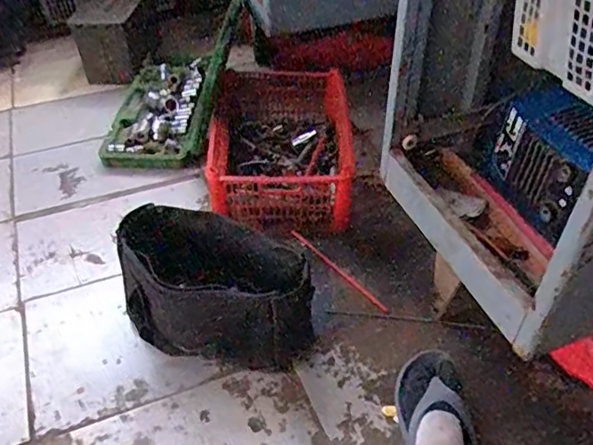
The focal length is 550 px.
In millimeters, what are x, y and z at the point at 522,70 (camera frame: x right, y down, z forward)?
(344, -231, 841)

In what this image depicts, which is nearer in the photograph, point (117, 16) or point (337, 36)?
point (337, 36)

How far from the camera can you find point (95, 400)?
2.842 ft

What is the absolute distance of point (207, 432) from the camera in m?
0.836

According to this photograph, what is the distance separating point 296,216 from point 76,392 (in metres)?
0.509

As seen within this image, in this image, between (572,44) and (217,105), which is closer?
(572,44)

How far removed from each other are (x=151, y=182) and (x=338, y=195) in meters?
0.428

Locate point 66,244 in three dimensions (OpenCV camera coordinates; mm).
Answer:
(-462, 44, 1107)

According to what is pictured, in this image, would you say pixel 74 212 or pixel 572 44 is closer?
pixel 572 44

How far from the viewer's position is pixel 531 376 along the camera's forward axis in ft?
2.801

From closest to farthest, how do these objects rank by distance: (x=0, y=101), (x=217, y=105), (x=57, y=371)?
(x=57, y=371)
(x=217, y=105)
(x=0, y=101)

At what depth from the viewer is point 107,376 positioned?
899 millimetres

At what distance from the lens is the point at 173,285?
36.76 inches

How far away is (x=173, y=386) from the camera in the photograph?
0.884m

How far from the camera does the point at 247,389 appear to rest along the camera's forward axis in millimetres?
887

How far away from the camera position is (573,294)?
81.7 cm

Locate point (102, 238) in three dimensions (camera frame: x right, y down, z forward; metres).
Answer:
(-0.388, 0.031, 1.104)

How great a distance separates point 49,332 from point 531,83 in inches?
35.34

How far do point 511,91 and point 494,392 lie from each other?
46.6 centimetres

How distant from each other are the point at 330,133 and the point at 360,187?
0.242 metres

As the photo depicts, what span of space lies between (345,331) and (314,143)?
0.485m

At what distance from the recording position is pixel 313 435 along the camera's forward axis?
2.728 feet

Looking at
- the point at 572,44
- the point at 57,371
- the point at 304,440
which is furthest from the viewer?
the point at 57,371
